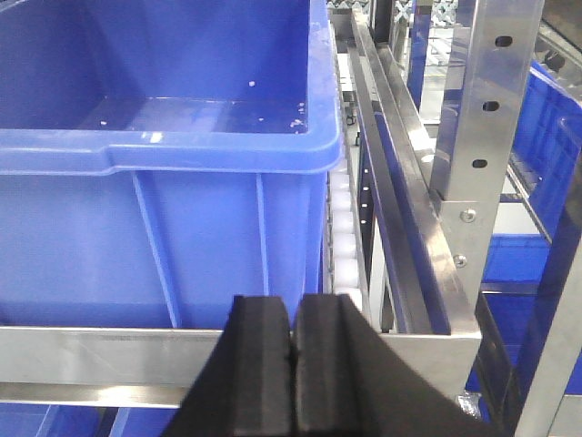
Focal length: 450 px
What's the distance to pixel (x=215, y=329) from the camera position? 0.318 metres
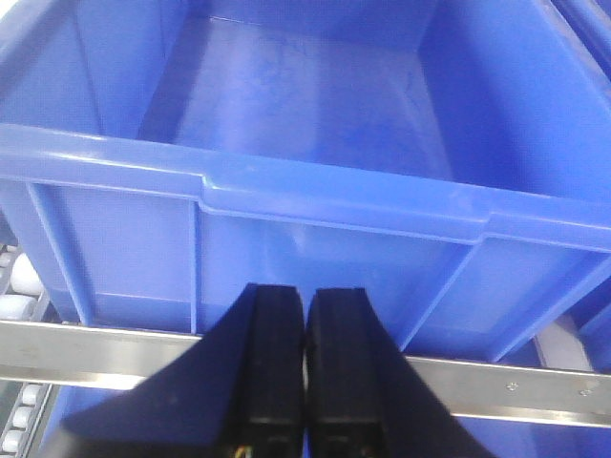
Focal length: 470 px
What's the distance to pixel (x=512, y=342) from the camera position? 0.303 metres
